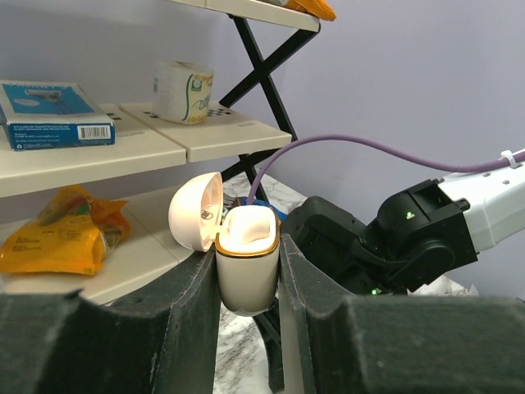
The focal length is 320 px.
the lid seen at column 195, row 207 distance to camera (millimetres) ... 103
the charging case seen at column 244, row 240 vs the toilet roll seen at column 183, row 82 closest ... charging case
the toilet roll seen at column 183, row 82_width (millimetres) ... 98
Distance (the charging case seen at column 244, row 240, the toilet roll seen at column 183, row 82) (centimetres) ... 50
